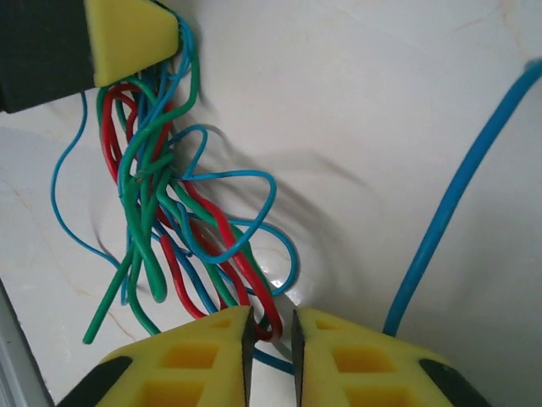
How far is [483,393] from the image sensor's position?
3.02 inches

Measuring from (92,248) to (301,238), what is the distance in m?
0.115

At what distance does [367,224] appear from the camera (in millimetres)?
95

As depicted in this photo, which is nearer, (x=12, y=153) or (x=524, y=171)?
(x=524, y=171)

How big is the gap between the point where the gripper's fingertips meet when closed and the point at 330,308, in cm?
1.8

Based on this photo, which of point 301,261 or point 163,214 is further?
point 163,214

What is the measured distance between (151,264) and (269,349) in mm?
47

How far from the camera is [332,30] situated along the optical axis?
107mm

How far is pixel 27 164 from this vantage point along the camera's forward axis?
8.50 inches

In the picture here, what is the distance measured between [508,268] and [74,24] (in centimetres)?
14.5

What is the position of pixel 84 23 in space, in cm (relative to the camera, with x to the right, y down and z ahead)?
(-6.2, -6.0, 11.0)

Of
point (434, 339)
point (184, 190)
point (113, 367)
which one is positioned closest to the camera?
point (113, 367)

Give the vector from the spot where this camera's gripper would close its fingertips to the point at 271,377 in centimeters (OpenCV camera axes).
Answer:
(-0.1, 2.2, 1.2)

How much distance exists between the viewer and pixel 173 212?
119mm

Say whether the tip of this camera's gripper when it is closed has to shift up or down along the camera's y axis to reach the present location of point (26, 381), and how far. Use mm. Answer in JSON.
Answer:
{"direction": "down", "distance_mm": 71}

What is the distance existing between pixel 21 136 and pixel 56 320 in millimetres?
130

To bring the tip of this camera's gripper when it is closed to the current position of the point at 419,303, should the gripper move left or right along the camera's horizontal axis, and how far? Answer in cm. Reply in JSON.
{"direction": "right", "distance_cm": 3.8}

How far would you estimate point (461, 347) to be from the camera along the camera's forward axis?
0.261ft

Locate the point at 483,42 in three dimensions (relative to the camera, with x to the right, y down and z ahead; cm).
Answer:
(5.4, -4.1, 8.4)

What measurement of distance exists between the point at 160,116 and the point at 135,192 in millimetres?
33

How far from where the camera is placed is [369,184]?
9.6 cm

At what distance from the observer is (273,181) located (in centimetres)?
11.1

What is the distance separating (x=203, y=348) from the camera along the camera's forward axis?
7.1cm

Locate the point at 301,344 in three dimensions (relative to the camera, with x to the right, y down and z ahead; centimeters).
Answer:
(0.7, 3.2, 7.5)

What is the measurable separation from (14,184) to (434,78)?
0.256 m

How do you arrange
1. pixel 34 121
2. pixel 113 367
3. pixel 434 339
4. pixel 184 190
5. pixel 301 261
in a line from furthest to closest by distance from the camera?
pixel 34 121 → pixel 184 190 → pixel 301 261 → pixel 434 339 → pixel 113 367

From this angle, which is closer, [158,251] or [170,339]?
[170,339]
